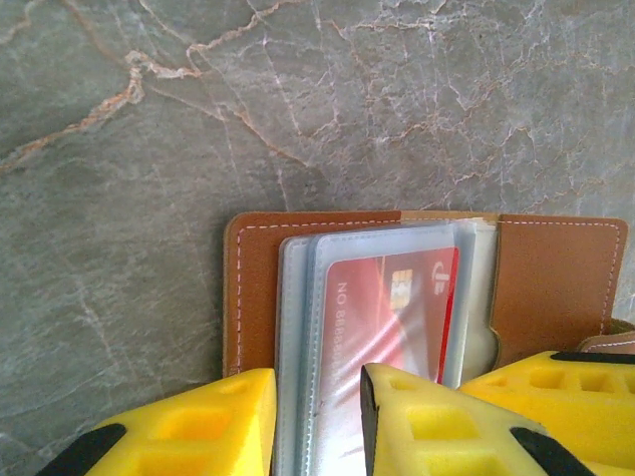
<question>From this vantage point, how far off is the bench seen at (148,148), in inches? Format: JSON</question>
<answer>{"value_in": 3.2}</answer>
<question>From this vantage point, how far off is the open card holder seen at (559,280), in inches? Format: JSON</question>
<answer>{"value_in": 5.6}</answer>
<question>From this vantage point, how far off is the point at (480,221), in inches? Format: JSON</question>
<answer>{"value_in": 5.3}</answer>
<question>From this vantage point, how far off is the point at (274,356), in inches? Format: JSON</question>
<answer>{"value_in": 3.8}</answer>
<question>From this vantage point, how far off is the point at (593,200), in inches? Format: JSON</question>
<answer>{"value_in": 8.3}</answer>
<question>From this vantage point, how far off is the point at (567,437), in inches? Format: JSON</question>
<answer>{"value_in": 4.4}</answer>
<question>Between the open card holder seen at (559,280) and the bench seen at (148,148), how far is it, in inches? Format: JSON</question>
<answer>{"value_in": 5.6}</answer>
